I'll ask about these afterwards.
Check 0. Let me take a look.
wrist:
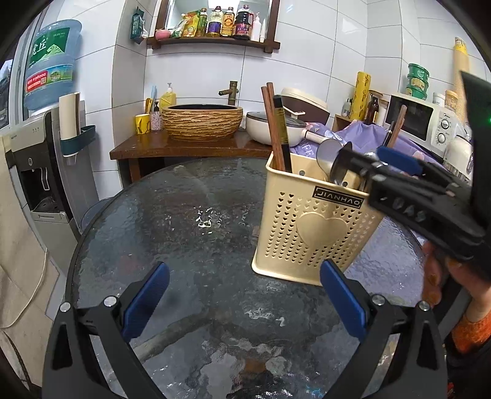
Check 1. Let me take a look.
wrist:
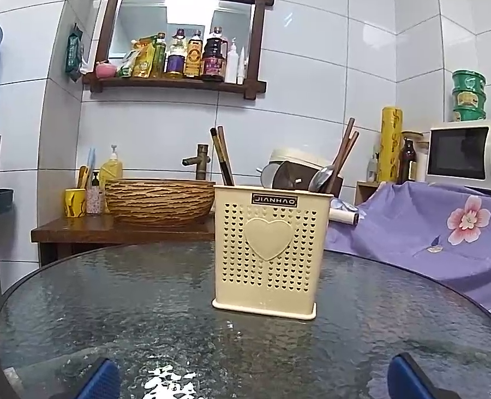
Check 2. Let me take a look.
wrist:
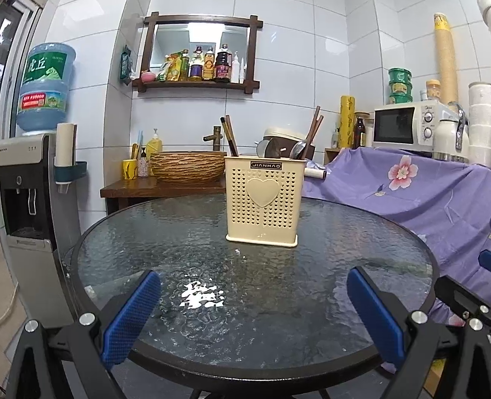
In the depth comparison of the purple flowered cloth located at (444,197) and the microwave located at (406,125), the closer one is the purple flowered cloth.
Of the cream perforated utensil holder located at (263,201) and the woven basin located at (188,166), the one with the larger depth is the woven basin.
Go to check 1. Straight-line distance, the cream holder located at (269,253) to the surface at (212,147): 1104 millimetres.
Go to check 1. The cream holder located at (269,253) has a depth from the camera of 399 millimetres.
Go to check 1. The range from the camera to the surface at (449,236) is 890 millimetres.
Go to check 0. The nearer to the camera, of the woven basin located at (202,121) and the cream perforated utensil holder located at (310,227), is the cream perforated utensil holder.
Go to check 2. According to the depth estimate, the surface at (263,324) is 218 millimetres from the camera.
